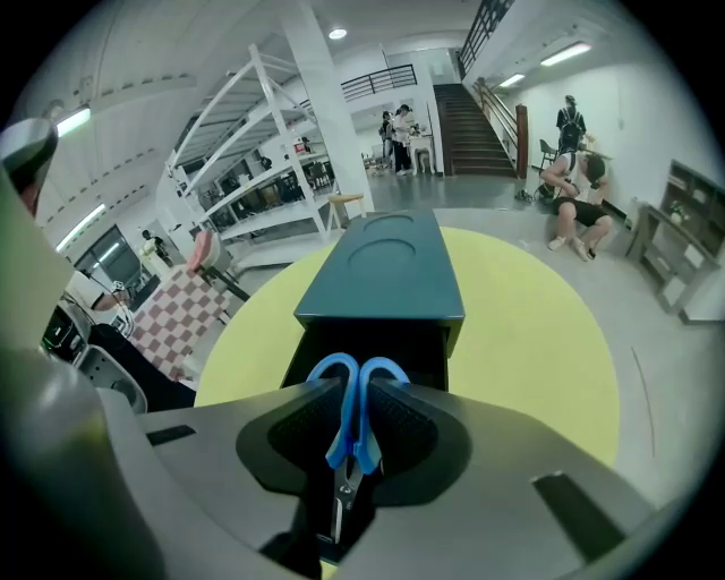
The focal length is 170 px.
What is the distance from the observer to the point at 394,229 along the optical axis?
22.8cm

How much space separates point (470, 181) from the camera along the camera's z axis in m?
1.91

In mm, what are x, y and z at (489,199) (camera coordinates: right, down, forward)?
(1316, -938, 1349)

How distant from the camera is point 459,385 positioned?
0.14 meters

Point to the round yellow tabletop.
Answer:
(532,340)

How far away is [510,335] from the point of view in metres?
0.15

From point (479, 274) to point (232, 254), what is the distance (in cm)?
354.5

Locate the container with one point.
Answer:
[385, 273]

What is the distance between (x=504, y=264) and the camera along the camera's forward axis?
0.22m

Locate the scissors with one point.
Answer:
[346,436]

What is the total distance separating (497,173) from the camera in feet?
6.72

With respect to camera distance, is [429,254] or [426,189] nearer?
[429,254]

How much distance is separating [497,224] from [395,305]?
1.80 metres

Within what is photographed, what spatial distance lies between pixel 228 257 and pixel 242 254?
5.080 feet

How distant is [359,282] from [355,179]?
63.50 inches

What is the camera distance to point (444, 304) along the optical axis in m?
0.12

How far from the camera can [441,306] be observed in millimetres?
117

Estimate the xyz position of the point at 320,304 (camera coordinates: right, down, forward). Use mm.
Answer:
(-35, 10, 151)

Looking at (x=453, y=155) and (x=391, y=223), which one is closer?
(x=391, y=223)

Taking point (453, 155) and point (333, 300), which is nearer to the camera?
point (333, 300)
